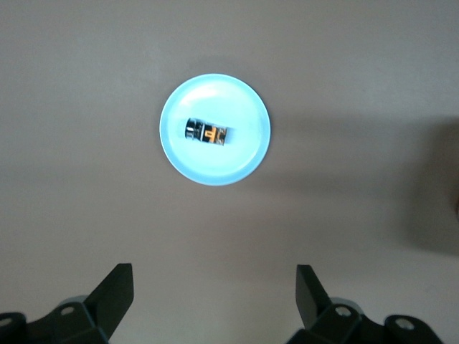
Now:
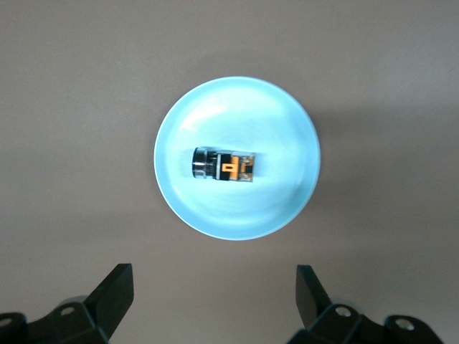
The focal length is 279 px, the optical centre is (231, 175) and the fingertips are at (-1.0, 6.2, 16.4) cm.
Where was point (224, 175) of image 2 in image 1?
[205, 138]
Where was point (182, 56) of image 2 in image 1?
[188, 54]
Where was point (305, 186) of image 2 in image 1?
[258, 155]
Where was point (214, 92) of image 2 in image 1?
[206, 82]
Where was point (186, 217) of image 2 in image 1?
[176, 165]
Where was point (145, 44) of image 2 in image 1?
[164, 42]
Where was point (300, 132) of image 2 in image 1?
[259, 117]
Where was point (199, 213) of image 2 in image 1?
[185, 163]
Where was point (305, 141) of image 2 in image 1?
[262, 124]
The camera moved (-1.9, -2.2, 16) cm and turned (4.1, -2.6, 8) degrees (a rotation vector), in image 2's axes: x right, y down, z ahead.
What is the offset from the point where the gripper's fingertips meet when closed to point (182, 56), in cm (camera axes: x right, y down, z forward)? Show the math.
Match in image 1: (188, 54)
Lens distortion: small
Without the rotation = (188, 54) rotated by (-4.1, 2.6, -8) degrees = (187, 84)
Disparity in y = 84 - 56 = 28 px
Pixels from centre = 84 - 175 = -91 px
Depth = (focal length * move down - pixels from centre * move ahead) / disparity = (279 * (-2.2) - (-91) * 16) / 28 = (-613.8 - (-1456)) / 28 = 842.2 / 28 = 30.1 cm
Right of the camera: about -5.4 cm
Down from the camera: about -13.0 cm
From the fingertips = (right, down, depth) - fingertips = (-5.4, -13.0, 30.1) - (-1.0, 6.2, 16.4) = (-4.4, -19.2, 13.7) cm
Would closing now pinch that exact spot? no
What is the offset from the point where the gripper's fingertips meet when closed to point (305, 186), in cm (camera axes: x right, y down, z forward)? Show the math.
Match in image 1: (258, 155)
Lens distortion: small
Without the rotation = (258, 155) rotated by (-4.1, 2.6, -8) degrees = (269, 170)
Disparity in x = 269 - 305 = -36 px
Pixels from centre = 269 - 231 = 38 px
Depth = (focal length * move right - pixels from centre * move ahead) / disparity = (279 * (-1.9) - 38 * 16) / (-36) = (-530.1 - 608) / (-36) = -1138.1 / (-36) = 31.6 cm
Right of the camera = (x - centre x) * depth / focal length = (305 - 231) * 31.6 / 279 = 8.4 cm
Down from the camera = (y - centre y) * depth / focal length = (186 - 175) * 31.6 / 279 = 1.2 cm
From the fingertips = (right, down, depth) - fingertips = (8.4, 1.2, 31.6) - (-1.0, 6.2, 16.4) = (9.4, -5.0, 15.2) cm
Would closing now pinch that exact spot? no
